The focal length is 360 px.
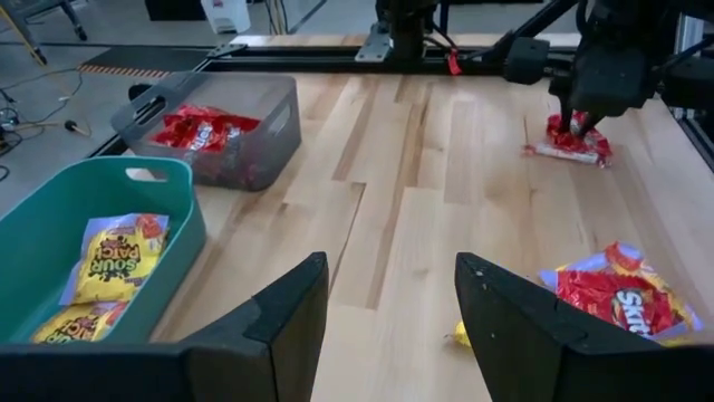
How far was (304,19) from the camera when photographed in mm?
3398

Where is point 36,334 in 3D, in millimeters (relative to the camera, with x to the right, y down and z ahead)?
(-262, 105, 290)

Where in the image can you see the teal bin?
[169,212]

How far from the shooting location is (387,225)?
366 mm

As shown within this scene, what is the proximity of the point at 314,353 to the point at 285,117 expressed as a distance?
37.5cm

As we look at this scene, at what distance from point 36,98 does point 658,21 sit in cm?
375.5

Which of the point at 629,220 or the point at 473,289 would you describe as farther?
the point at 629,220

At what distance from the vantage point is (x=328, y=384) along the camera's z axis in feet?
0.852

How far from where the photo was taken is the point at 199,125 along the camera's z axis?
1.485 feet

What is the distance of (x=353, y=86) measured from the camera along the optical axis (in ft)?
1.927

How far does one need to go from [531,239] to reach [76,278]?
408mm

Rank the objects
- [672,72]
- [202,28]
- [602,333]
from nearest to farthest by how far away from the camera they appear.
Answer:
[602,333]
[672,72]
[202,28]

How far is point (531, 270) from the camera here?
312mm

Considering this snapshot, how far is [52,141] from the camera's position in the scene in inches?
90.02

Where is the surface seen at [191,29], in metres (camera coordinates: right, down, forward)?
(-1.700, -1.758, 3.607)

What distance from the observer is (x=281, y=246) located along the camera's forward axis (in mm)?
358

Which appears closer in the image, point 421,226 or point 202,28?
point 421,226

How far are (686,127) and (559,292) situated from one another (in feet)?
1.093
